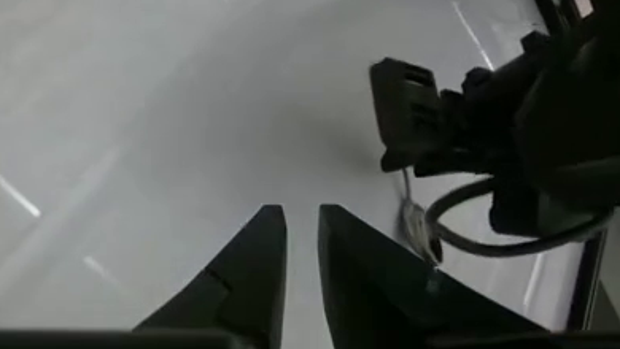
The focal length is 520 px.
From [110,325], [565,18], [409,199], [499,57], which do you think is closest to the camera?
[110,325]

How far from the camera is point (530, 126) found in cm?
23.4

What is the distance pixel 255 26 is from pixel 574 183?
0.665 feet

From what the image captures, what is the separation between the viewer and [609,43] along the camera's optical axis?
0.744 ft

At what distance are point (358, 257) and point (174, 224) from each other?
21.8 centimetres

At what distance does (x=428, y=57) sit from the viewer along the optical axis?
48.1cm

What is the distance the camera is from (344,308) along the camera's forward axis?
0.288 feet

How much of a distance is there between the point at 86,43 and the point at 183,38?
2.37 inches

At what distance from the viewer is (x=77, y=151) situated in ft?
0.794

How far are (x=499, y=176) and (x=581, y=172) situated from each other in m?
0.099

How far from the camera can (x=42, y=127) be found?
9.04 inches

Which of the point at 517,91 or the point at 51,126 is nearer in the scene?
the point at 51,126

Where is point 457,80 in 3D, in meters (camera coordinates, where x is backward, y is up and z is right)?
(-0.517, 0.093, 0.142)

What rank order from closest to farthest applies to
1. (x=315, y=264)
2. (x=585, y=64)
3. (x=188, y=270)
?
1. (x=585, y=64)
2. (x=188, y=270)
3. (x=315, y=264)

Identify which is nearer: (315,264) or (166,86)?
(166,86)

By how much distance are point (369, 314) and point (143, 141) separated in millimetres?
220

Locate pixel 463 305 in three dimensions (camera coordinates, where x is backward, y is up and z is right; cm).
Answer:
(-6.7, -1.6, 1.9)

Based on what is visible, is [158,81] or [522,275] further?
[522,275]

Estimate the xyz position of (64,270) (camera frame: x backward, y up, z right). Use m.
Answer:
(-0.237, -0.046, -0.118)

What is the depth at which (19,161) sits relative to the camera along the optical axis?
22.2 cm

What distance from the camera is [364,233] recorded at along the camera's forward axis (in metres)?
0.092

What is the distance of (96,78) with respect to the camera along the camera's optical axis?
249mm
